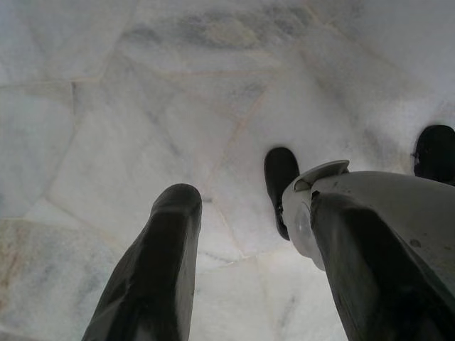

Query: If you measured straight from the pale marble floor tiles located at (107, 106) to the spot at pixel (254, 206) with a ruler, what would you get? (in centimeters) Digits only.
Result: 39.4
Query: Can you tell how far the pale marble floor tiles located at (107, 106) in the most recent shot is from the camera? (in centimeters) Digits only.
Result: 64.6
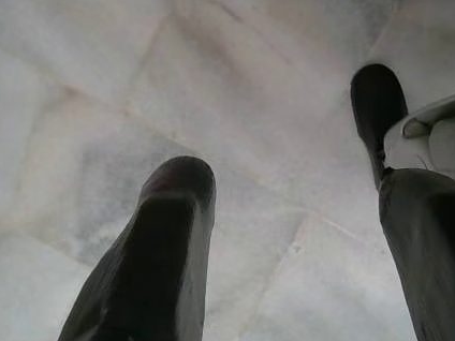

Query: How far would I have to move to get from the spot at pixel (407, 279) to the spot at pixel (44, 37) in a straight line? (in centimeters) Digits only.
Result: 70.7
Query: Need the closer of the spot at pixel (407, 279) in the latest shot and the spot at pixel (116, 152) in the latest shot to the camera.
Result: spot at pixel (407, 279) in the latest shot
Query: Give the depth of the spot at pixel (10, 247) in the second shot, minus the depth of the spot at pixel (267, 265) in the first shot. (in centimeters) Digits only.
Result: 11.5
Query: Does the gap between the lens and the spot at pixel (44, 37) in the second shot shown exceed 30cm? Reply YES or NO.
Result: YES
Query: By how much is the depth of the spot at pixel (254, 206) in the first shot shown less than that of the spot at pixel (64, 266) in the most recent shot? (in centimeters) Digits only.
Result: 11.5
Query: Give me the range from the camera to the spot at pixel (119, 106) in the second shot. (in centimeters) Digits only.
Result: 67.9
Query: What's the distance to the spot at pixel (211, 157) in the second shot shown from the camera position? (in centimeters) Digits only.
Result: 66.7
